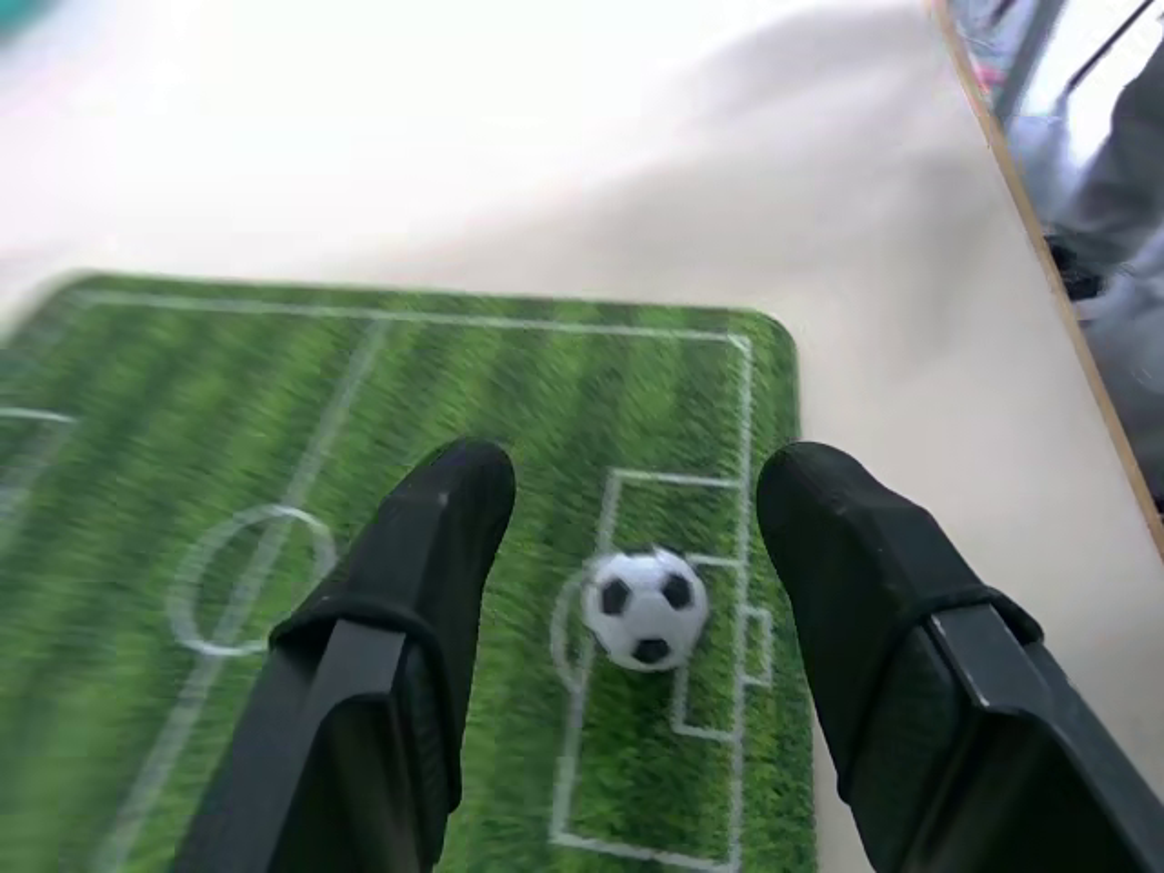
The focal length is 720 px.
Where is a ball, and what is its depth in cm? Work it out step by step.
Pixel: (644, 601)
Edges: (582, 609), (708, 609)
Span in the image = 708 − 582 = 126 px
Real span ≈ 2.5 cm
Depth = focal length × real span / span in the image = 720 × 2.5 / 126 = 14.3 cm
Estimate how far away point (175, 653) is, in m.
0.155
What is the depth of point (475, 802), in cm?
12.8
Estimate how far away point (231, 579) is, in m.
0.167
